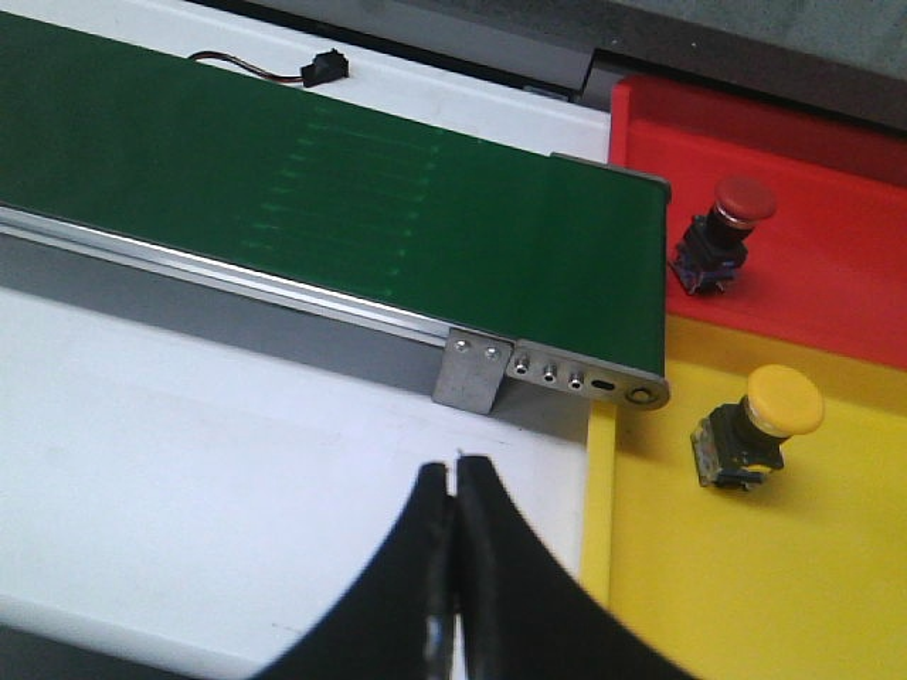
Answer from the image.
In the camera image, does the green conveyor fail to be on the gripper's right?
Yes.
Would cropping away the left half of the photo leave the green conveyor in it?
No.
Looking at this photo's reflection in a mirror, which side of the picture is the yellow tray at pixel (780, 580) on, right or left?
Left.
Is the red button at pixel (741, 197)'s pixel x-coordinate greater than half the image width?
Yes.
